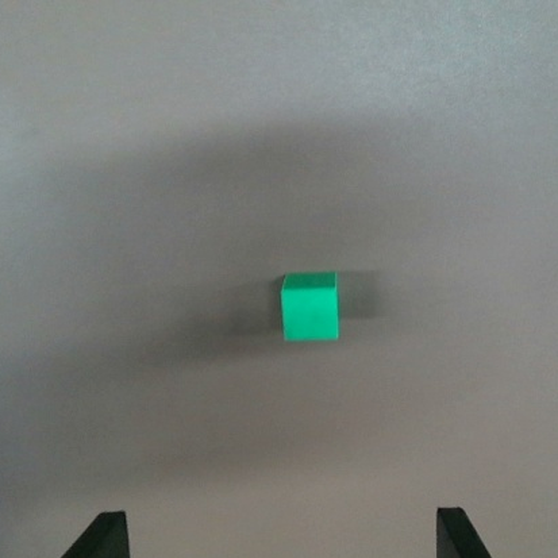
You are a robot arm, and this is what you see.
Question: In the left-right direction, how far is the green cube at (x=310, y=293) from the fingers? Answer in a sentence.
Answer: The horizontal offset in the image from the tool tip to the green cube at (x=310, y=293) is 7 millimetres right.

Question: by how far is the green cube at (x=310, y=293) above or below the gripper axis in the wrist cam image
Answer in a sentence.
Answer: According to the wrist camera, the green cube at (x=310, y=293) sits relative to the claw's center line at 60 millimetres up.

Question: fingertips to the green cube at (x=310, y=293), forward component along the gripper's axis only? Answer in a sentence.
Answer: Along where the gripper points, the separation between its tips and the green cube at (x=310, y=293) is 186 millimetres.

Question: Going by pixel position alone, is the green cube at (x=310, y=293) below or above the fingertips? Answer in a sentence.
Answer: The green cube at (x=310, y=293) appears above the fingertips in the image.

